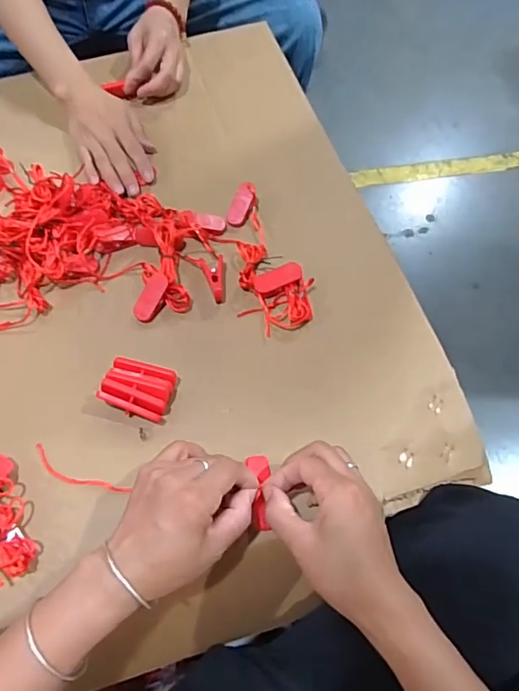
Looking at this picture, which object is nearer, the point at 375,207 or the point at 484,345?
the point at 484,345

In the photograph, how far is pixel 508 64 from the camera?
135.8 centimetres

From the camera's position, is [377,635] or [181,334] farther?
[181,334]

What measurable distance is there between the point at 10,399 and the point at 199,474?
224 mm

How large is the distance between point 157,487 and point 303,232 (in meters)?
0.330

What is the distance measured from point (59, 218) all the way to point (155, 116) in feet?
0.667

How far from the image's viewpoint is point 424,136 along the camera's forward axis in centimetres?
118.8

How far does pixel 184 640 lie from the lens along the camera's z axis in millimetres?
413

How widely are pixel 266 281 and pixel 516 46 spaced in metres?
1.316

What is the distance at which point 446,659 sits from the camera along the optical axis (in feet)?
1.008

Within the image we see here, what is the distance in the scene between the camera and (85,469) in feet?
1.332

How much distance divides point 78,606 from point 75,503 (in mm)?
102

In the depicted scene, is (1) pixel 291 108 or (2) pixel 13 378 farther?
(1) pixel 291 108

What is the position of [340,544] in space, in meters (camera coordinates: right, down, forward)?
(0.051, 0.130, 0.316)

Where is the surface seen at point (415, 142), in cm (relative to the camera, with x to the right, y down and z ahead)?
(35.3, -46.4, 117.4)

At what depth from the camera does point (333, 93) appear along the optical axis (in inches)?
48.79

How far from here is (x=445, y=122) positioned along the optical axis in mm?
1215

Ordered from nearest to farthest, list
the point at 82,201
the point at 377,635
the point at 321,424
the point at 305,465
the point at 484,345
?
the point at 377,635 < the point at 305,465 < the point at 321,424 < the point at 82,201 < the point at 484,345

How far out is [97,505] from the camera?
0.392 metres

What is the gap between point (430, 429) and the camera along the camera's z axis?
1.479ft

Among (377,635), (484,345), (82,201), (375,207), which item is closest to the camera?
(377,635)

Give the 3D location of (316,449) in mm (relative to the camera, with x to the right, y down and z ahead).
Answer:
(41, 80, 368)

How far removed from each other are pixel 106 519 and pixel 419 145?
1097mm
